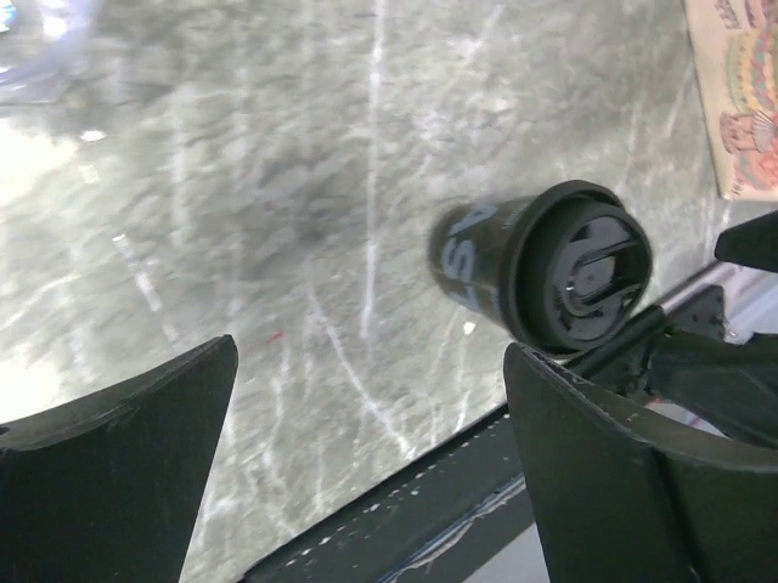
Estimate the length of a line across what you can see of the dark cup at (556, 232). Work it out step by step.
Actual span ≈ 8.1 cm
Endpoints: (499, 323), (589, 182)
Span in the image = √((589 − 499)² + (323 − 182)²) = 167 px
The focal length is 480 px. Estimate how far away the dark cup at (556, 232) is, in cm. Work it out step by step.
Depth = focal length × actual span ÷ span in the image = 480 × 8.1 ÷ 167 = 23.3 cm
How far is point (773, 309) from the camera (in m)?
0.536
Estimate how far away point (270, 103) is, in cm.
24.5
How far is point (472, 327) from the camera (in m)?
0.337
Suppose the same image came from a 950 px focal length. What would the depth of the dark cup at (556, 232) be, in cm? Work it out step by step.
Depth = focal length × actual span ÷ span in the image = 950 × 8.1 ÷ 167 = 46.1 cm
